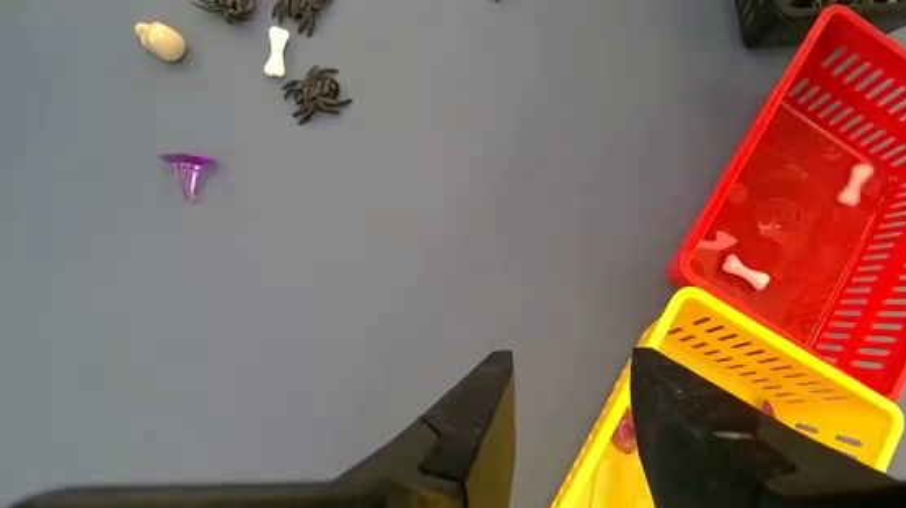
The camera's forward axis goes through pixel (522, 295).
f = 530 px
Locate the white bone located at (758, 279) relative to the gripper fingertips. Express the answer as x, y, z in mm on the camera axes x right, y down, z forward.
(114, -24, 166)
Tell me the coordinates of the small purple trinket in the camera's frame of reference, where the axes are x right, y down, z forward, in mm.
(-159, -60, 253)
